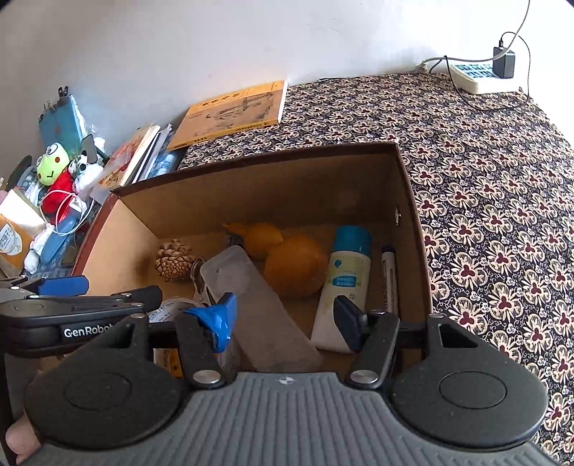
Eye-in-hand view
**Question:** Which has the larger depth value, the power strip at (481, 75) or the pine cone at (173, 260)?
**Answer:** power strip

**Question:** How far into the scene is the spot at (270, 327), counting from the camera? (Unit: millimeters) Number only.
**Answer:** 210

**Question:** Give me the range from the camera to the blue cap at (352, 240). (Unit: millimeters) Number only.
**Answer:** 251

**Question:** Give the 3D distance separating the spot at (321, 222) and the orange gourd at (294, 265). (Unit: millimeters) Number only.
**Answer:** 79

**Question:** What's the range from the camera to the open cardboard box at (258, 190)? (Unit: millimeters) Number only.
**Answer:** 260

**Question:** Less than 100 millimeters between the lens and the marker at (389, 283)?
**Answer:** No.

